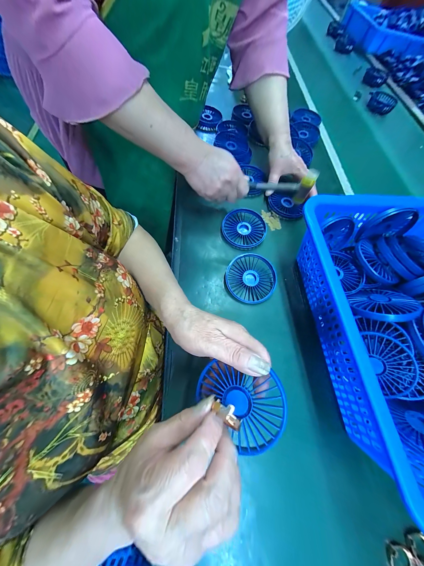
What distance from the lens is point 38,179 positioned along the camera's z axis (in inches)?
6.31

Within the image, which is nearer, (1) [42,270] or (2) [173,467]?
(2) [173,467]

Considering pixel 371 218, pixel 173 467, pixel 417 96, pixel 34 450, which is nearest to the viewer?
pixel 173 467

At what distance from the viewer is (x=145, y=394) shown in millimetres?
304

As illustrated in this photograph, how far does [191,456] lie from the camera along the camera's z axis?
0.422 ft

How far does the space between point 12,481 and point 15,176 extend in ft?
0.758

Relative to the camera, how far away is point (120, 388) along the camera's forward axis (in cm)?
22.5

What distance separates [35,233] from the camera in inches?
6.11

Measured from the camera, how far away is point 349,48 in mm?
1143

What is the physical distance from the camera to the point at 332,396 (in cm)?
28.8

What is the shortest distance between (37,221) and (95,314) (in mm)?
94

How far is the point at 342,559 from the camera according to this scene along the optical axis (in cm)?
22.1

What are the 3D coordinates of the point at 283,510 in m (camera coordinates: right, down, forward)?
(0.088, 0.280, 0.236)

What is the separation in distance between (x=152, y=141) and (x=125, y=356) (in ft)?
1.024

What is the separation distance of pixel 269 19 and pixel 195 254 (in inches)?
21.97

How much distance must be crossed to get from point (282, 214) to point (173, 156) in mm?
251

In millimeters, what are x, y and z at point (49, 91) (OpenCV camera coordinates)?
(-214, -252, 252)

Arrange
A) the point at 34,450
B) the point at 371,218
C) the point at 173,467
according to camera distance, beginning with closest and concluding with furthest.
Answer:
the point at 173,467
the point at 34,450
the point at 371,218

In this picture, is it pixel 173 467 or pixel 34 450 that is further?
pixel 34 450

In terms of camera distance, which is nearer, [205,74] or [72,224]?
[72,224]

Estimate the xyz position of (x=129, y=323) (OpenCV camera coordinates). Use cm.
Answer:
(-10.1, 4.9, 23.4)

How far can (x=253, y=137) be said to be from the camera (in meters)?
0.518

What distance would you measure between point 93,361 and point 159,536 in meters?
0.140
